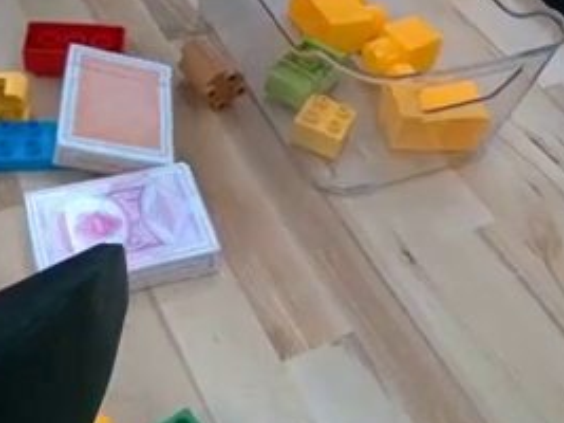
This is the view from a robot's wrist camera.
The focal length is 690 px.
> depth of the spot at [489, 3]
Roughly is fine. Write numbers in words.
Six hundred thirteen millimetres
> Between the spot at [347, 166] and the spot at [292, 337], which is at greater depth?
The spot at [347, 166]
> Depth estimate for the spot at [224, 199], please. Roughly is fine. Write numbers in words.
Four hundred twenty millimetres
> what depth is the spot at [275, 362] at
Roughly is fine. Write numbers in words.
Three hundred fifty-eight millimetres
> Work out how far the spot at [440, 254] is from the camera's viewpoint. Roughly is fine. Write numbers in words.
Four hundred eighteen millimetres
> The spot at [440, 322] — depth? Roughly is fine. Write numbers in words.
Three hundred eighty-eight millimetres
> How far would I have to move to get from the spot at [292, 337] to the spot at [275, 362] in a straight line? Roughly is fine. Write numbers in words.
Eighteen millimetres
